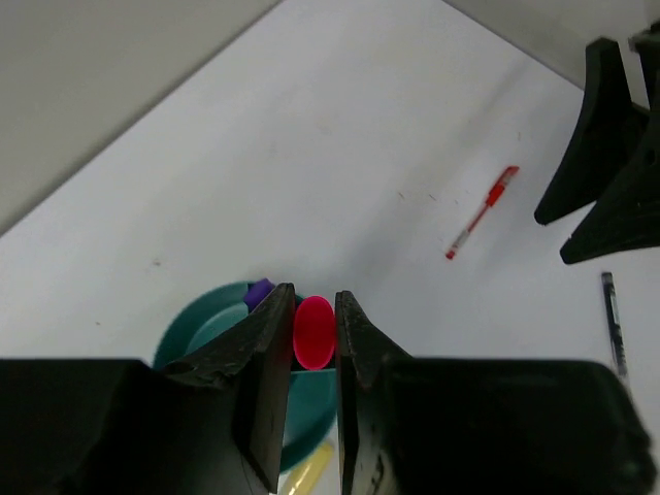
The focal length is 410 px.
Input: How far away does the spot at (401,168) sit from the point where this was shot in inches?
Output: 19.0 inches
Input: am i right that the spot at (30,167) is further from camera than the spot at (604,151)
Output: Yes
Input: Not the pixel distance, the real one: how far is the spot at (152,217) from the spot at (30,167) in inches?
Output: 4.9 inches
Input: How far does the spot at (152,217) lie from the point of view of this shot in inches?
Output: 17.4 inches
Input: is the spot at (424,274) further away than 41 inches from cam
Output: No
Input: The spot at (272,462) — depth in inches?
Output: 3.6 inches
Input: The spot at (112,351) is how far from the camera in inches?
Output: 15.6 inches
